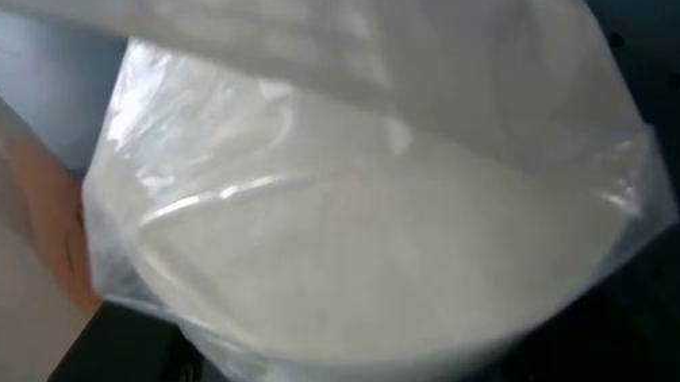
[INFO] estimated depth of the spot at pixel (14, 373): 0.103 meters
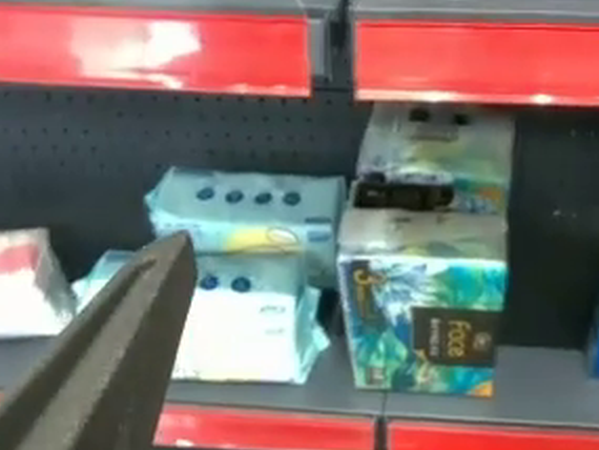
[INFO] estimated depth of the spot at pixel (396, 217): 0.546 meters
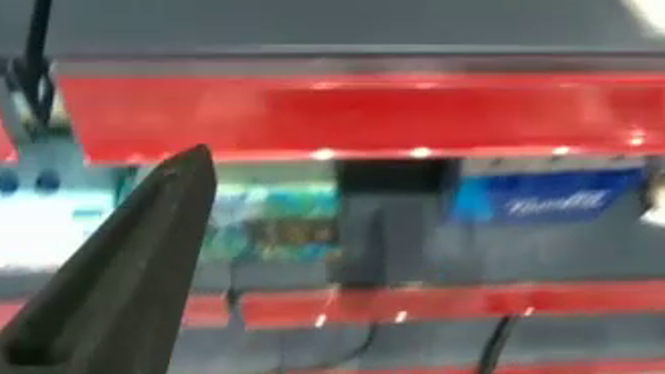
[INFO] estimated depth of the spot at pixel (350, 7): 0.262 meters
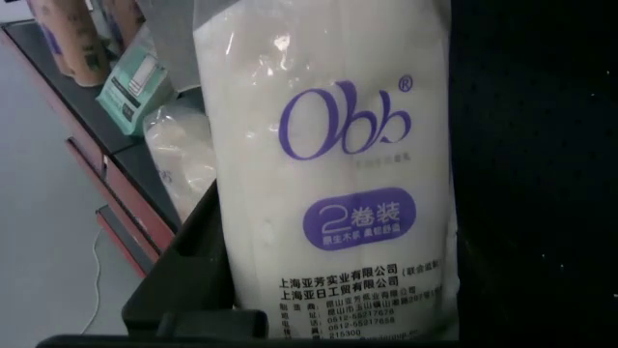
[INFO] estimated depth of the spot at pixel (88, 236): 1.492 meters
